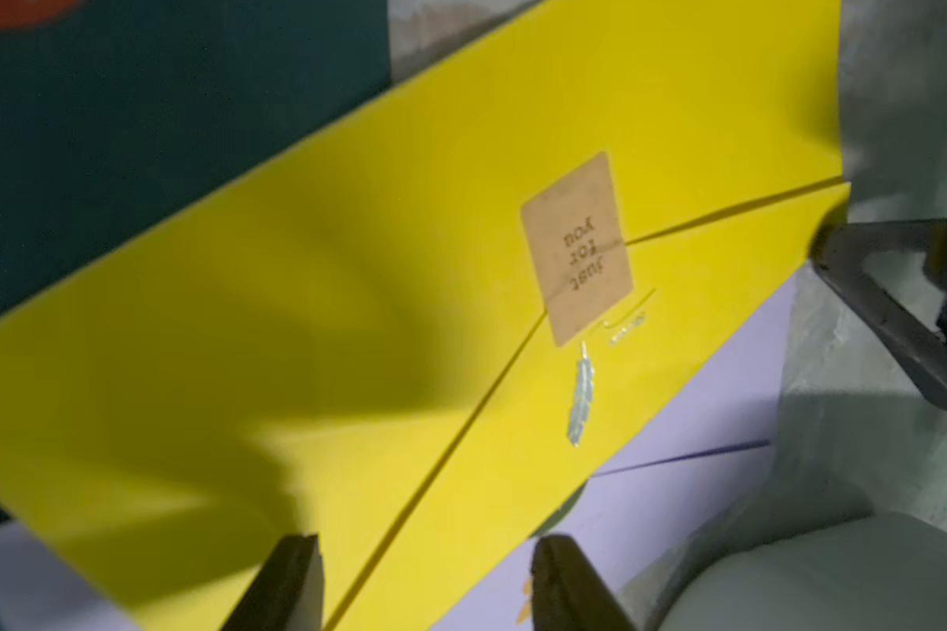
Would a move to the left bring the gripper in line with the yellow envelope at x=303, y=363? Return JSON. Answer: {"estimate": true}
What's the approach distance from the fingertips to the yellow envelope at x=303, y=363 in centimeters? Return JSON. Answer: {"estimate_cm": 1.7}
